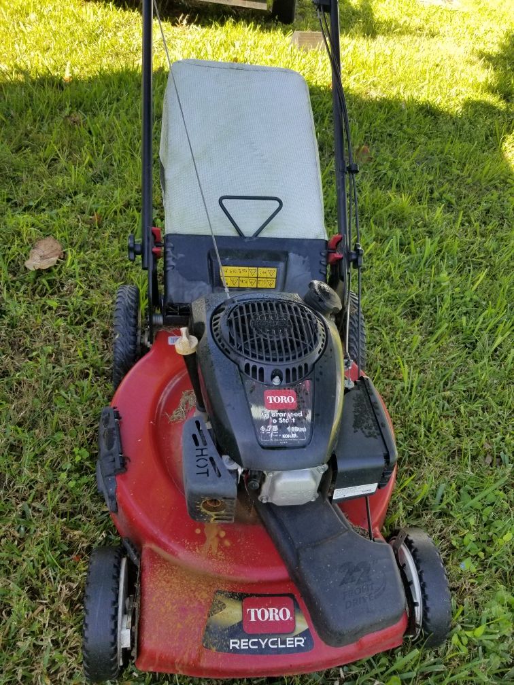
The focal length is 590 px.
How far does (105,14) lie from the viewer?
14.0ft

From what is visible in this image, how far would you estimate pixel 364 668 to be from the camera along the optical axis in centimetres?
174

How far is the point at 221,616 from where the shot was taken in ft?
5.04

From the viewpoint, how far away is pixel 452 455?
7.69ft

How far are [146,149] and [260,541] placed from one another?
1382 millimetres

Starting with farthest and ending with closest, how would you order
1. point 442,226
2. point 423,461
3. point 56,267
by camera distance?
point 442,226 > point 56,267 > point 423,461

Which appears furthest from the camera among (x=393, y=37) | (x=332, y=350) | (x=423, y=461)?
(x=393, y=37)

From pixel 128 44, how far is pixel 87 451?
315cm

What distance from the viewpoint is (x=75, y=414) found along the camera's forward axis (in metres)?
2.23

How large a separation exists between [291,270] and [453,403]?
99 centimetres

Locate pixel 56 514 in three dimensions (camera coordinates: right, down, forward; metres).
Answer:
(-0.67, 0.58, 1.96)

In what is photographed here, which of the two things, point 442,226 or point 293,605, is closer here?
point 293,605

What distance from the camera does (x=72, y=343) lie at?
247 centimetres

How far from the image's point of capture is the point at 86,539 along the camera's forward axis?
1908 millimetres

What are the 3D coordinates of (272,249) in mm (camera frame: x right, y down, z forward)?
(54, -327, 2049)

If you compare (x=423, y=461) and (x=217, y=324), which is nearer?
(x=217, y=324)

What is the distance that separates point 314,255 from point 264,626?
1207 millimetres

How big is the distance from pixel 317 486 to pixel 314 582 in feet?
0.69

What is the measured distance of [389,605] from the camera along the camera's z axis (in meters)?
1.32

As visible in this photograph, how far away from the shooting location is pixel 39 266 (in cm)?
269

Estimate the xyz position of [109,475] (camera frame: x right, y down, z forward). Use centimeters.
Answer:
(-44, 40, 175)

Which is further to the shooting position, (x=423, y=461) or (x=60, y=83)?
(x=60, y=83)

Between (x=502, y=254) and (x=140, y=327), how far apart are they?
204cm
